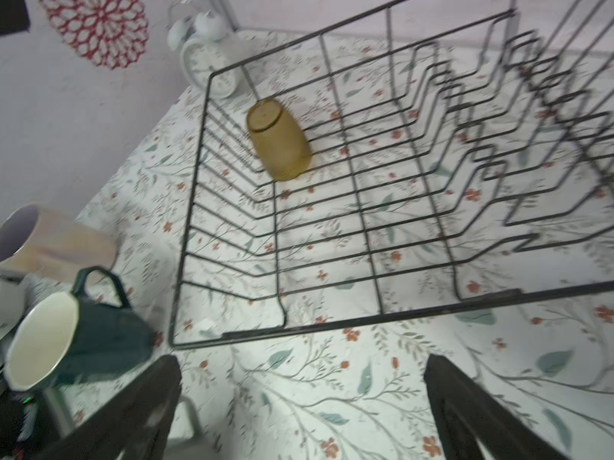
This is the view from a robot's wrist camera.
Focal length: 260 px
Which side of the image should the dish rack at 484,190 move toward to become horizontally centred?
Left
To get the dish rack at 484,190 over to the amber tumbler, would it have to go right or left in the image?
Left
